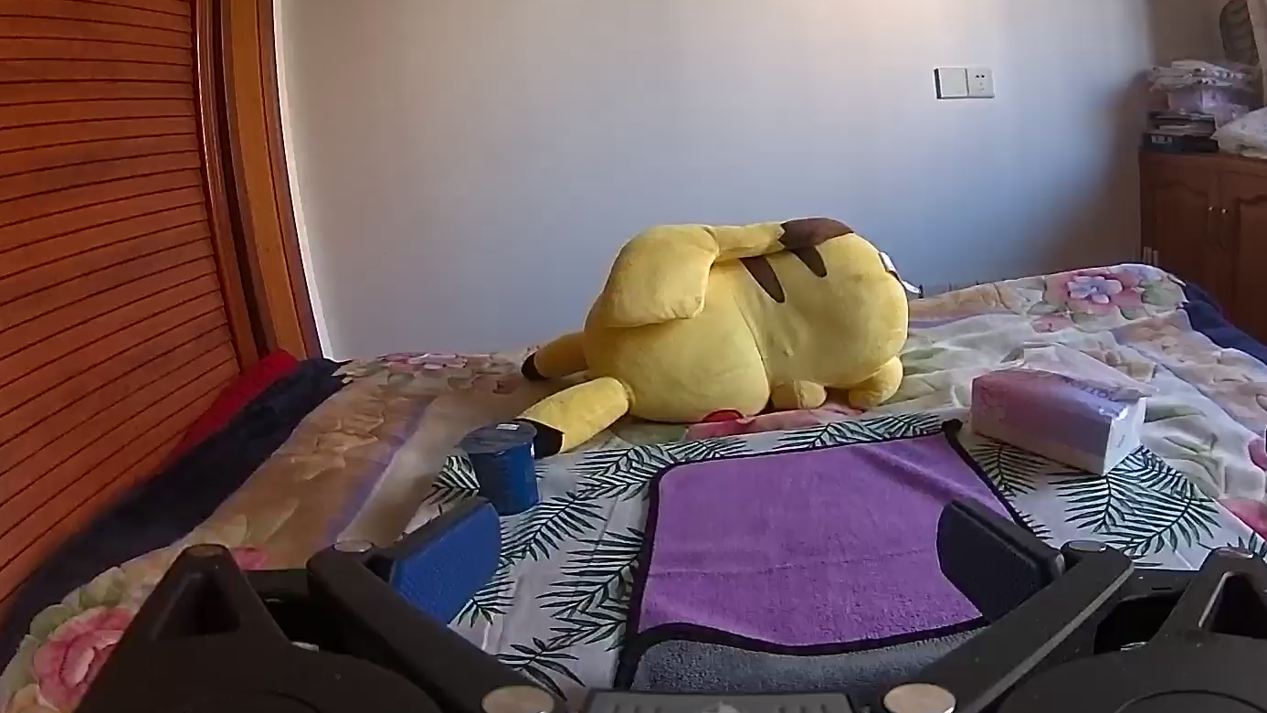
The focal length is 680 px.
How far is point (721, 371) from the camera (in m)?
0.764
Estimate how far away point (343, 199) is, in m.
1.718
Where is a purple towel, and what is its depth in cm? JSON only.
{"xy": [808, 536], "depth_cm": 49.8}
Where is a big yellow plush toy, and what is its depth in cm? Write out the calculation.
Position in the image: (744, 320)
Edges: (704, 224), (731, 417)
Apparent span = sqrt((731 - 704)^2 + (417 - 224)^2) = 195 px
Physical span ≈ 22.8 cm
Depth = focal length * physical span / apparent span = 680 * 22.8 / 195 = 79.5 cm
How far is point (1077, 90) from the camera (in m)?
1.693
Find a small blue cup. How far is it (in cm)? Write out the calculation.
Position in the image: (504, 463)
Edges: (496, 425), (513, 515)
Apparent span = sqrt((513 - 496)^2 + (515 - 425)^2) = 92 px
Physical span ≈ 8.2 cm
Depth = focal length * physical span / apparent span = 680 * 8.2 / 92 = 60.6 cm
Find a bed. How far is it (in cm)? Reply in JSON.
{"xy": [1174, 343], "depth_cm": 84.9}
